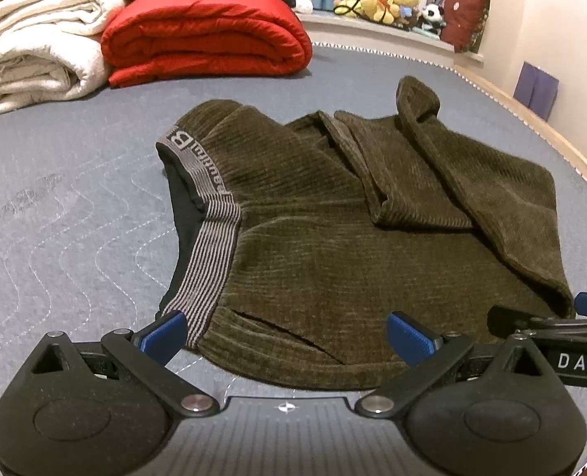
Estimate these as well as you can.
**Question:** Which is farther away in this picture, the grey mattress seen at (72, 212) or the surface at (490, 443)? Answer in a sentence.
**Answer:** Of the grey mattress seen at (72, 212) and the surface at (490, 443), the more remote from the camera is the grey mattress seen at (72, 212).

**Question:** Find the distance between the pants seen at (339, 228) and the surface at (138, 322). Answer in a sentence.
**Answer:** The straight-line distance between the pants seen at (339, 228) and the surface at (138, 322) is 225 millimetres.

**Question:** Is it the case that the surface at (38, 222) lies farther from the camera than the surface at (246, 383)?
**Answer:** Yes.

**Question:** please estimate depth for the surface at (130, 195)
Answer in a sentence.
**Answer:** Looking through the camera, the surface at (130, 195) is about 382 millimetres away.

